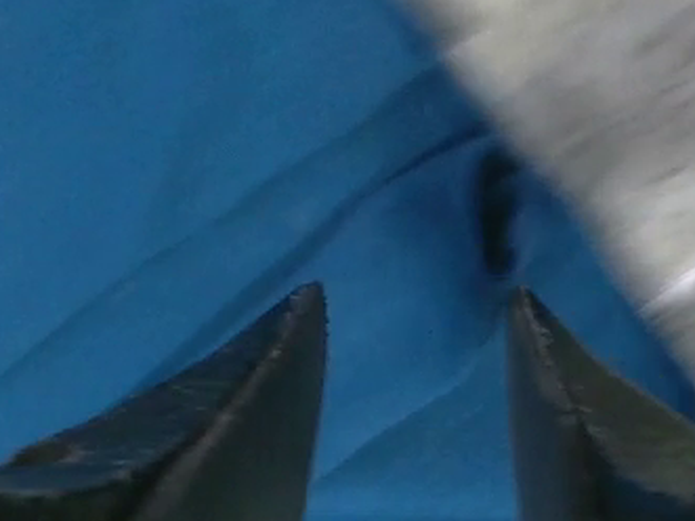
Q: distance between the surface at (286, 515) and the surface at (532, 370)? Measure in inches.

approximately 1.6 inches

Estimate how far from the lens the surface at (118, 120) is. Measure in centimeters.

approximately 18.1 centimeters

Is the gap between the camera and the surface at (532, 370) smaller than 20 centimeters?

yes

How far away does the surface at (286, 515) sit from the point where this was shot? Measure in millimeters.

approximately 117 millimeters

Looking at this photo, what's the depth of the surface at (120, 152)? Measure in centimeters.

approximately 18.5 centimeters

